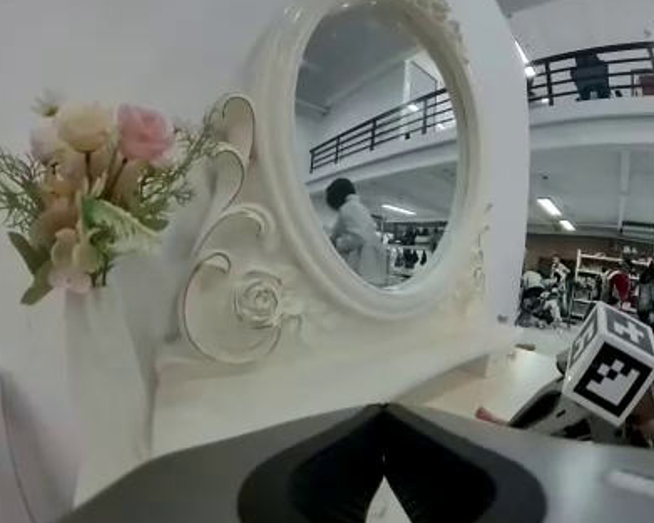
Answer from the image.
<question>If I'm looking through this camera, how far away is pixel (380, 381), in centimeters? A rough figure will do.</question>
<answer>29 centimeters.</answer>
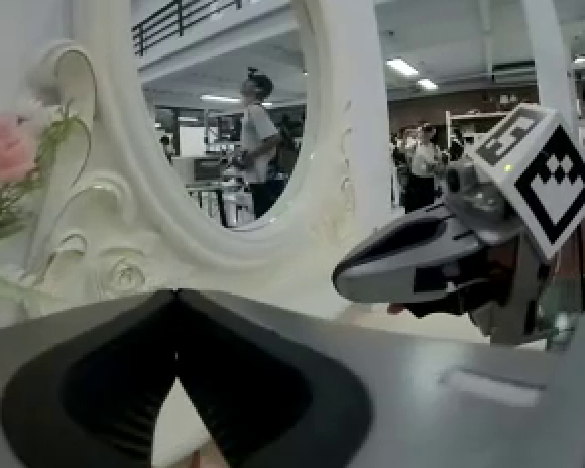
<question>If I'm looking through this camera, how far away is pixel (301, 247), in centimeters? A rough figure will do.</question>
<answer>56 centimeters.</answer>
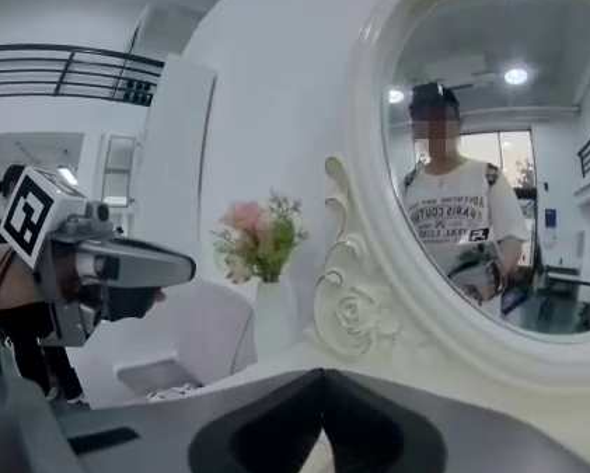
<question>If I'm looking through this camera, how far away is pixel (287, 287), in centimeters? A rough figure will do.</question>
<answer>39 centimeters.</answer>
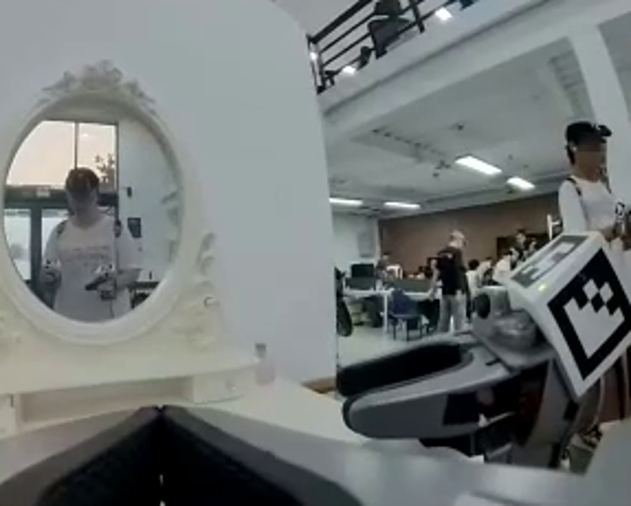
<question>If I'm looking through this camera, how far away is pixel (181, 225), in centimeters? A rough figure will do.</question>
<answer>80 centimeters.</answer>
